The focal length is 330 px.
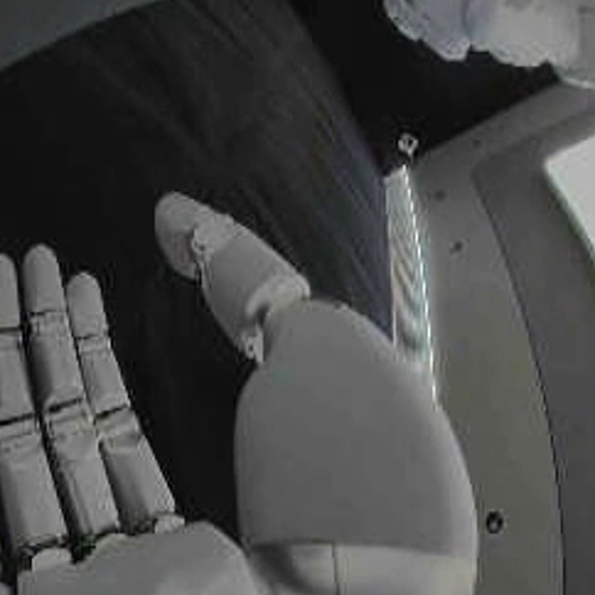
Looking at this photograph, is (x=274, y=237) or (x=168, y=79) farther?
(x=274, y=237)

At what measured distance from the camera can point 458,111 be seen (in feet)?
9.29

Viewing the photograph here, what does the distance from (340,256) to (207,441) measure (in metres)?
1.23

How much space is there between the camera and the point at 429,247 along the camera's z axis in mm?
2647

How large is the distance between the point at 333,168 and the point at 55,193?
5.400 ft

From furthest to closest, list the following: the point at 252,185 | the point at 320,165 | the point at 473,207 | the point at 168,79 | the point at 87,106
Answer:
the point at 473,207 → the point at 320,165 → the point at 252,185 → the point at 168,79 → the point at 87,106

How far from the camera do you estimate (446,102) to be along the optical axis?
9.112ft

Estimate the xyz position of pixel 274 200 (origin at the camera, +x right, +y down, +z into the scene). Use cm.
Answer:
(-8.0, -29.3, 125.1)

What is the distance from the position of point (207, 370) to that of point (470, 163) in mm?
2783

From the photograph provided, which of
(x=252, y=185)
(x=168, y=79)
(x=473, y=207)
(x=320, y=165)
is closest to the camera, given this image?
(x=168, y=79)

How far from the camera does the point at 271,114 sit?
1.39m

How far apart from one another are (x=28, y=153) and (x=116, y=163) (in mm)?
208

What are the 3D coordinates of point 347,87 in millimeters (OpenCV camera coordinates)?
(500, -1414, 2713)

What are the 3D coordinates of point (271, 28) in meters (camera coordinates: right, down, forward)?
(-0.062, -1.179, 1.643)

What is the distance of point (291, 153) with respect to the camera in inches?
58.19

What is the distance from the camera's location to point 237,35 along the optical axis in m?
1.29

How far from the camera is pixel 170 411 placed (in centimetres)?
65.6

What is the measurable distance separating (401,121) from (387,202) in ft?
2.04

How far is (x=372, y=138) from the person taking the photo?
3083 millimetres

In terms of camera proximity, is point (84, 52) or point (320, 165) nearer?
point (84, 52)

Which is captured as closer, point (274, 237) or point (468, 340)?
point (274, 237)

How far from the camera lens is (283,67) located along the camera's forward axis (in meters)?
1.65

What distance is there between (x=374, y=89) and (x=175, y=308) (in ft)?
8.71
